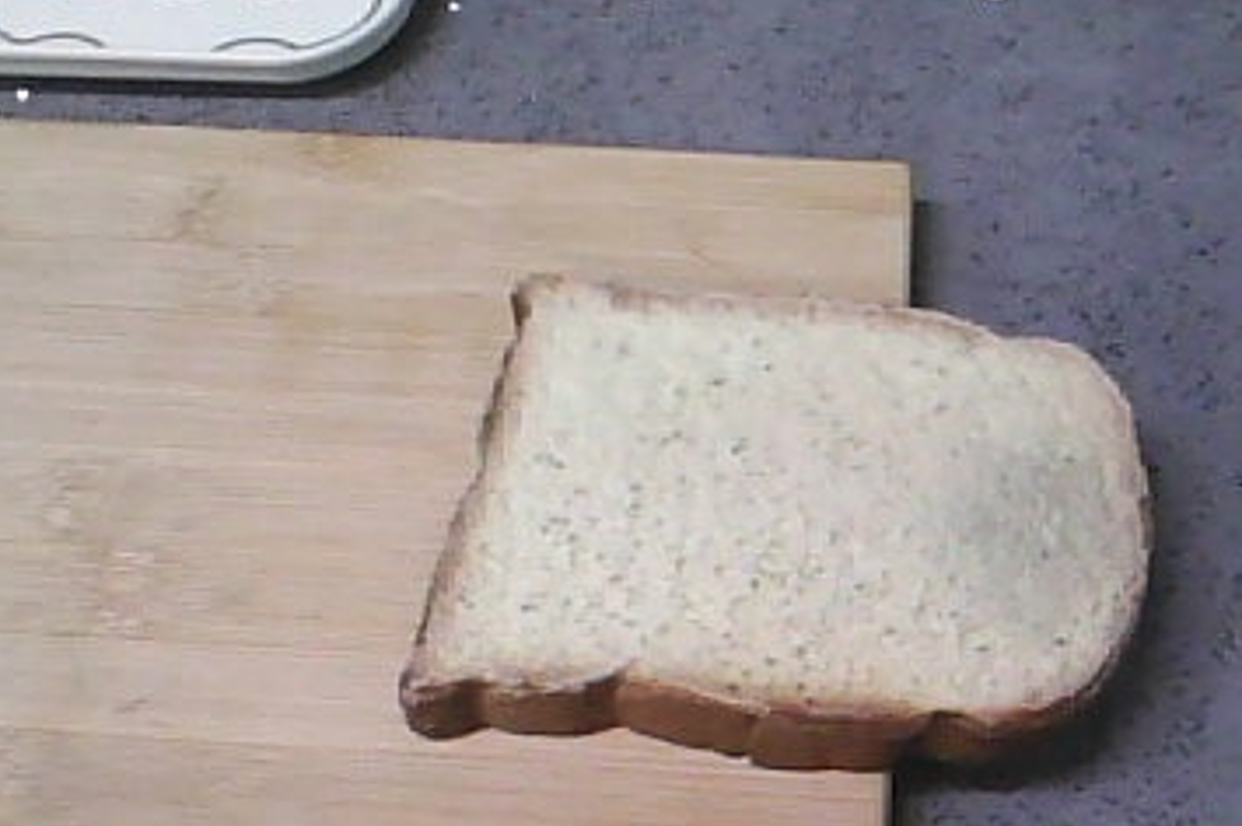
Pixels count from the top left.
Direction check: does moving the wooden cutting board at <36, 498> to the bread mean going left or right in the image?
right
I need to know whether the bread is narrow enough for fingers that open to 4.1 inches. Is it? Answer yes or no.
no
